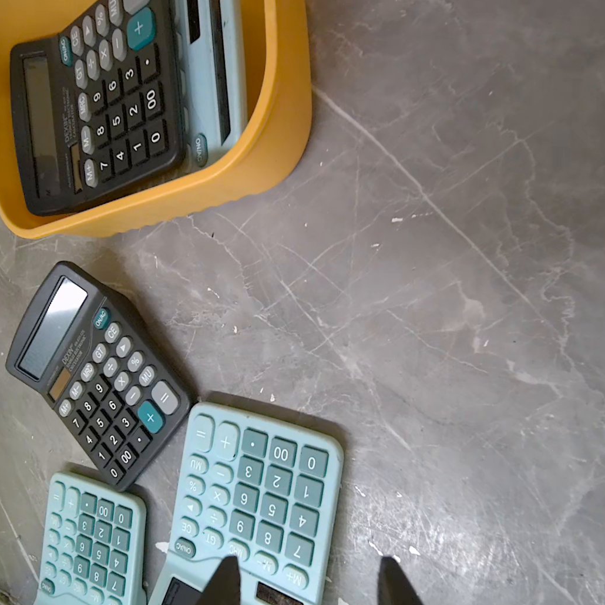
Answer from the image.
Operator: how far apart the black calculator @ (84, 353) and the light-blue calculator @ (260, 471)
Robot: 179 mm.
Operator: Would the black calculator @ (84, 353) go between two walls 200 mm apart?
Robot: Yep.
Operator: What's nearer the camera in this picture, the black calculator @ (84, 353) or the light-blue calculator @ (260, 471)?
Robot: The light-blue calculator.
